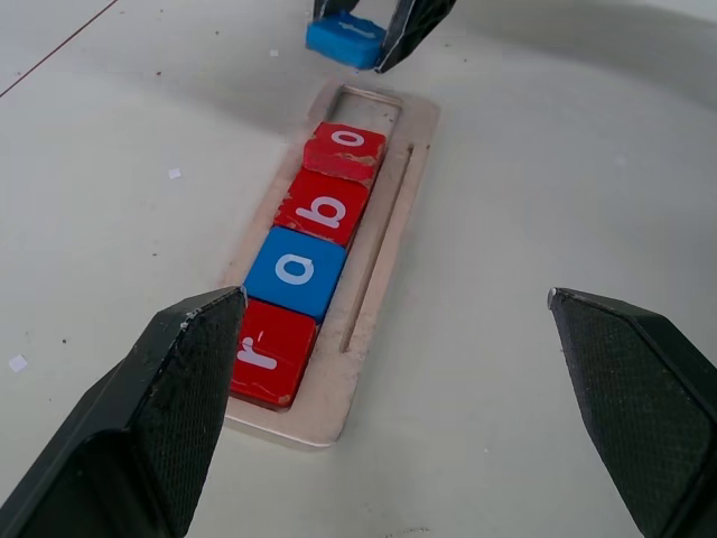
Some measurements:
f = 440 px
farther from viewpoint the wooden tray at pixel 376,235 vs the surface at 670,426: The wooden tray at pixel 376,235
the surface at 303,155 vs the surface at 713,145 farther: The surface at 713,145
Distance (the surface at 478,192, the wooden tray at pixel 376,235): 56 millimetres
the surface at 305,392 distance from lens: 151 millimetres
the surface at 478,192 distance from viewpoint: 202 millimetres
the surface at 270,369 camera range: 149 millimetres
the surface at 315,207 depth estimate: 182 millimetres
